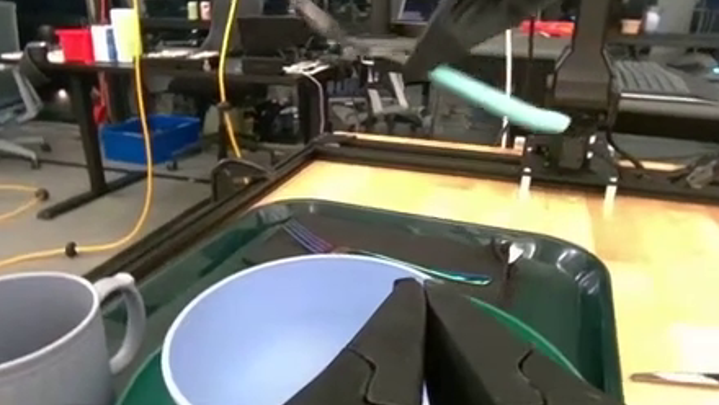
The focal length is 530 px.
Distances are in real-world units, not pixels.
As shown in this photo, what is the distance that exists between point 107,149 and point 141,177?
0.875 ft

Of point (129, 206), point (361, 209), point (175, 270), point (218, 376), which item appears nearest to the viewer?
point (218, 376)

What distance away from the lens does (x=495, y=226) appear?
53.9 cm

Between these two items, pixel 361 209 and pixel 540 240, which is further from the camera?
pixel 361 209

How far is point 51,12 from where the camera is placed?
361.3 cm

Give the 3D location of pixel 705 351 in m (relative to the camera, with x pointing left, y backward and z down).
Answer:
(-0.257, -0.389, 0.111)

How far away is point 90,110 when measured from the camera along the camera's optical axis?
8.558 ft

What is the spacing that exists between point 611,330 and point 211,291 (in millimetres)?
278

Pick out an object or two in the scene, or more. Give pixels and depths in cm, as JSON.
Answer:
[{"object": "bowl", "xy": [280, 340], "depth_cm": 31.7}]

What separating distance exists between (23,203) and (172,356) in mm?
2729

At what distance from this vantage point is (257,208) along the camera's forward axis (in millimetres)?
571

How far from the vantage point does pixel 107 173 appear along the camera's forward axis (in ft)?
9.26

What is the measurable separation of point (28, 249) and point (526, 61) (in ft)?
6.63

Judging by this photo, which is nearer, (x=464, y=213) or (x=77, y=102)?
(x=464, y=213)

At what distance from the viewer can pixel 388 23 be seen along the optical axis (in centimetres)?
115.3

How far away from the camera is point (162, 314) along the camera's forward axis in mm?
404

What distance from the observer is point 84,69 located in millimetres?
2093

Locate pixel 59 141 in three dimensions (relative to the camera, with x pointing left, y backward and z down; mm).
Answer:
(1946, -3409, -397)
